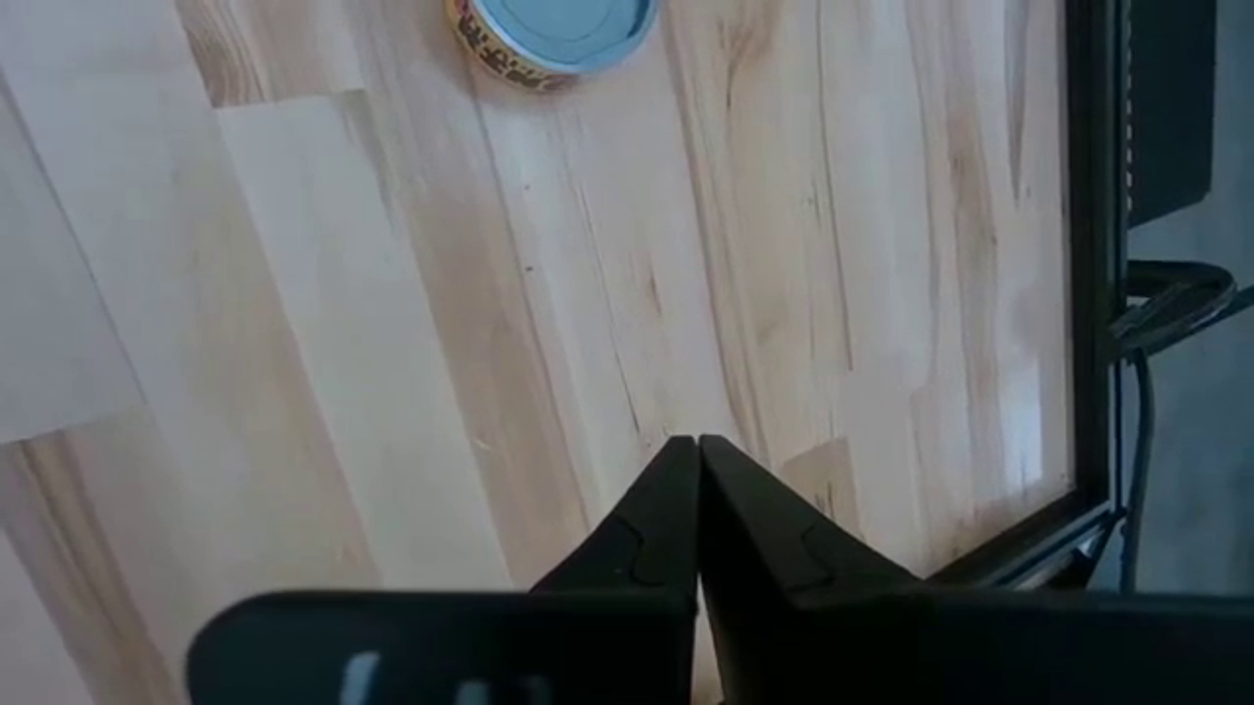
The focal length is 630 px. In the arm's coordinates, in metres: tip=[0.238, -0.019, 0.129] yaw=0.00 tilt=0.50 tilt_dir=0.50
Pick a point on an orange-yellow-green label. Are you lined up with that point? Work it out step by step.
Orange-yellow-green label: at (498, 57)
Where the gripper would land: (499, 360)
Offset right in the image ≈ -0.002 m
Offset up in the image ≈ 0.103 m
Image right, in the arm's axes = (cos(yaw), sin(yaw)) = (cos(0.00), sin(0.00)) = (1.000, 0.000)
Image up, in the arm's axes = (-sin(yaw), cos(yaw)) = (0.000, 1.000)
Move = offset right × image right + offset up × image up = -0.002 × (1.000, 0.000) + 0.103 × (0.000, 1.000) = (-0.002, 0.103) m
Goal = tip + move = (0.238, -0.019) + (-0.002, 0.103) = (0.236, 0.084) m
Distance to move = √((-0.002)² + 0.103²) = 0.103 m
Lined up (within 0.02 m)? 0.103 ≥ 0.02, so no
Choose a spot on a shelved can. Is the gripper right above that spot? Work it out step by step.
Shelved can: at (541, 42)
Where the gripper would land: (499, 360)
Offset right in the image ≈ 0.010 m
Offset up in the image ≈ 0.107 m
Image right, in the arm's axes = (cos(yaw), sin(yaw)) = (cos(0.00), sin(0.00)) = (1.000, 0.000)
Image up, in the arm's axes = (-sin(yaw), cos(yaw)) = (0.000, 1.000)
Move = offset right × image right + offset up × image up = 0.010 × (1.000, 0.000) + 0.107 × (0.000, 1.000) = (0.010, 0.107) m
Goal = tip + move = (0.238, -0.019) + (0.010, 0.107) = (0.248, 0.088) m
Distance to move = √(0.010² + 0.107²) = 0.107 m
Lined up (within 0.02 m)? 0.107 ≥ 0.02, so no
